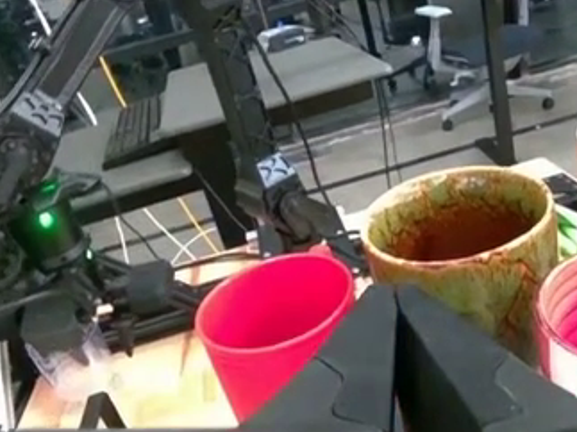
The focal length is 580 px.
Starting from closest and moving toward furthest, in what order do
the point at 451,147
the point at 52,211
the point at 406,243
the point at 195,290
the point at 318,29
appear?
the point at 406,243, the point at 52,211, the point at 195,290, the point at 318,29, the point at 451,147

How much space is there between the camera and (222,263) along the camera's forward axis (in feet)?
2.87

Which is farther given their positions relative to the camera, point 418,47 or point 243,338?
point 418,47

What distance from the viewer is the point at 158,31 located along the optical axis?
3452 millimetres

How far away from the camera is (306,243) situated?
2.380 feet

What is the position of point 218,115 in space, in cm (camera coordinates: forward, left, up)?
(114.3, 13.2, 19.7)

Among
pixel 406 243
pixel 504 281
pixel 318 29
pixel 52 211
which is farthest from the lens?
pixel 318 29

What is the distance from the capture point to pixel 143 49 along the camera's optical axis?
11.429 ft

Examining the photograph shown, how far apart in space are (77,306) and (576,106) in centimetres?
331.4

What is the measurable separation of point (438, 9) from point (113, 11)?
2.99 meters

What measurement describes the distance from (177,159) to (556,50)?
128.99 inches

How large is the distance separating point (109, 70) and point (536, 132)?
8.165ft

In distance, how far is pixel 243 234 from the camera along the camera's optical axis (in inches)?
45.47

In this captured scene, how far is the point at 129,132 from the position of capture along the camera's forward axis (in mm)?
1401

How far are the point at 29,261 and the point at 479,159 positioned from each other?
8.962 feet

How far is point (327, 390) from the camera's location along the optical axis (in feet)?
0.21

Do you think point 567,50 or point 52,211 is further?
point 567,50

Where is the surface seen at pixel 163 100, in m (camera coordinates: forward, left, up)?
(1.387, 0.289, 0.272)

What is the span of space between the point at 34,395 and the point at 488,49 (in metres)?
2.49

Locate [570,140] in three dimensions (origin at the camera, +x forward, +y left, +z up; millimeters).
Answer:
(2850, -1460, 393)

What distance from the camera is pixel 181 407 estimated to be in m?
0.61

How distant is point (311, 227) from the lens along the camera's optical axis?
0.72 meters
